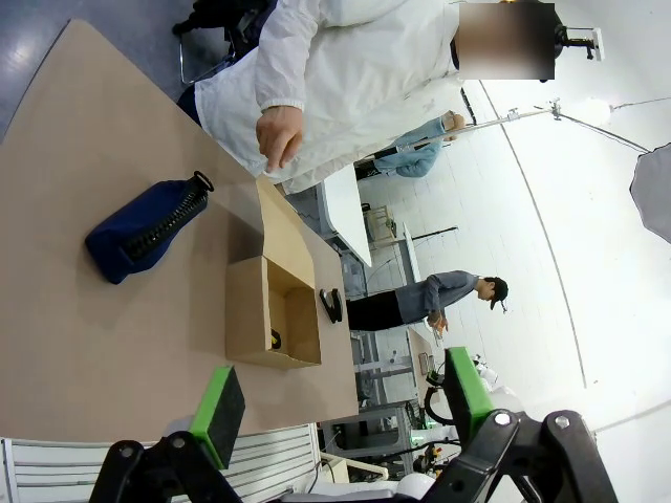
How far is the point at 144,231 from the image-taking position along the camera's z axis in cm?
40.7

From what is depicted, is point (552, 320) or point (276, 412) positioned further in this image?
point (552, 320)

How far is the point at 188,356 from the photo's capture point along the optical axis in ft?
1.81

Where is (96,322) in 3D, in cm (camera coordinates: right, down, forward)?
(-30.1, 8.0, 40.3)

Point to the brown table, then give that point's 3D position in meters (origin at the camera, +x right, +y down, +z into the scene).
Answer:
(85,346), at (-0.302, 0.106, 0.375)

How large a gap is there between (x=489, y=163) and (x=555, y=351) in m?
2.49

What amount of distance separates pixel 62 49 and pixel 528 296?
4459 millimetres

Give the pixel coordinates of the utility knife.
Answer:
(274, 340)

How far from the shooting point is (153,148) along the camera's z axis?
0.57m

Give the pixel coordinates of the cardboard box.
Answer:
(246,310)

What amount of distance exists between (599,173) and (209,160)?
4.76m

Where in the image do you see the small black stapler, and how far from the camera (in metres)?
[330, 306], 1.182 metres

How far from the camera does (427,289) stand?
269.9cm

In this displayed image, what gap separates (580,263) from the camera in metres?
3.77

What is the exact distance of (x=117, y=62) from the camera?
50.1 cm

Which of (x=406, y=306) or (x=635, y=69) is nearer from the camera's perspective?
(x=406, y=306)

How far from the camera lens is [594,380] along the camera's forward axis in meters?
3.32

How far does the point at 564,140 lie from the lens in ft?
13.72

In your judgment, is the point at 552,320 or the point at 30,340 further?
the point at 552,320

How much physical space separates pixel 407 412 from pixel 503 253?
2.54 metres

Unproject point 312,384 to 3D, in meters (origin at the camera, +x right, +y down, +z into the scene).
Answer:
(-0.068, 0.330, 0.955)

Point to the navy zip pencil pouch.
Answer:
(142,232)
